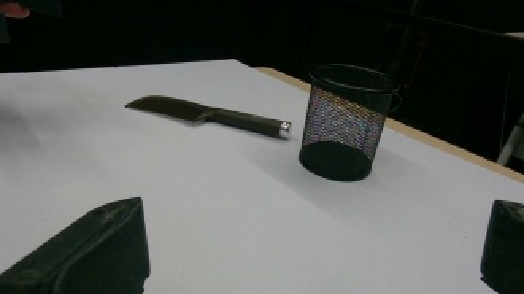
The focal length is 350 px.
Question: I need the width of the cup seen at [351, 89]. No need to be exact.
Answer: Around 8 centimetres across.

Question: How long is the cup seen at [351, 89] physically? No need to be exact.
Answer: 12 centimetres or so.

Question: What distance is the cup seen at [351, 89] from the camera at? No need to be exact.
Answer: That's 31 centimetres.

